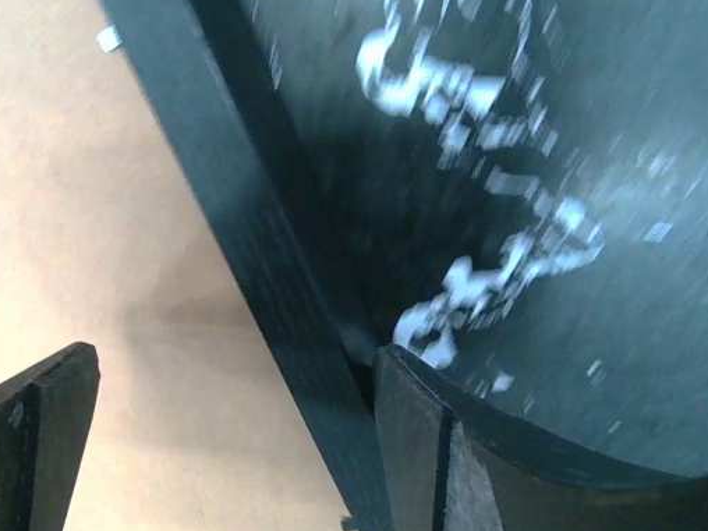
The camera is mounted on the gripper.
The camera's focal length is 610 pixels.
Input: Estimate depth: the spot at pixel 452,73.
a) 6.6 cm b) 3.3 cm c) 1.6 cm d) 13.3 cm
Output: d
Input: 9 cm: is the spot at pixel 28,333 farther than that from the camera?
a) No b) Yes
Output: b
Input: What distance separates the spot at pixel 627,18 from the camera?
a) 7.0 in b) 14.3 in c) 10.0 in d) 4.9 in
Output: d
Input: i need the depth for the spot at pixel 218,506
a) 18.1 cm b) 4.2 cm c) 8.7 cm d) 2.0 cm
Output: a
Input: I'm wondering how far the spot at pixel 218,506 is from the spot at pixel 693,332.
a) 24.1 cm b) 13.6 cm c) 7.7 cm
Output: b
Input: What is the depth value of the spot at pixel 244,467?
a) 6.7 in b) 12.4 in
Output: a
